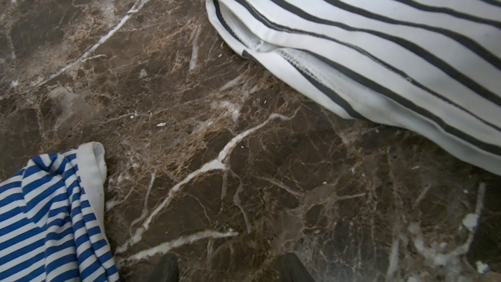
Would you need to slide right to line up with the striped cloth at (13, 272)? Nope
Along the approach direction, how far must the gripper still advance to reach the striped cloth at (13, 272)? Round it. 4 centimetres more.
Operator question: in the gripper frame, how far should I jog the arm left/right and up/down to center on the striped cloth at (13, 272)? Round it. Move 15 centimetres to the left and 6 centimetres down.
